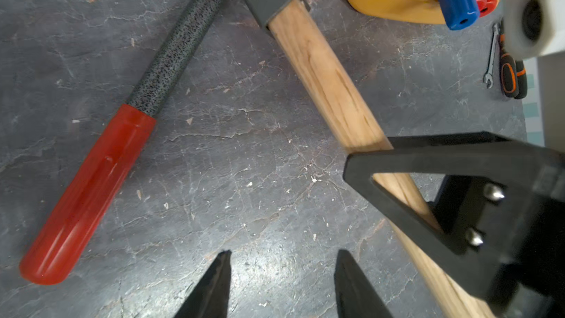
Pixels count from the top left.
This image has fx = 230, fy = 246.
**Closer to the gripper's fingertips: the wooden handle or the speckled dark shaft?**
The wooden handle.

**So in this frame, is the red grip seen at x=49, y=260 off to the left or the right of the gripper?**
Left.

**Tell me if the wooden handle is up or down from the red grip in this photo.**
Up.

